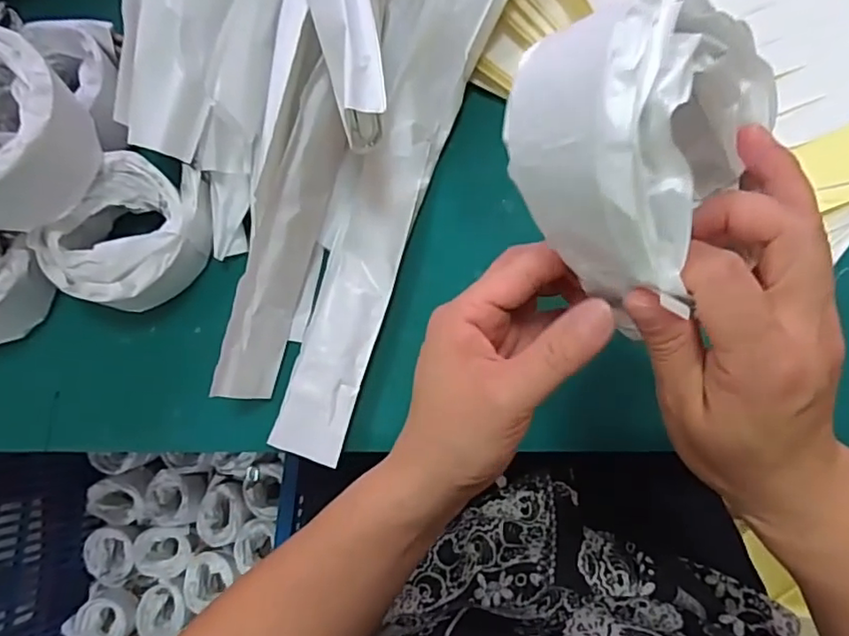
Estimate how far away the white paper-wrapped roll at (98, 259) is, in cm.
37.9
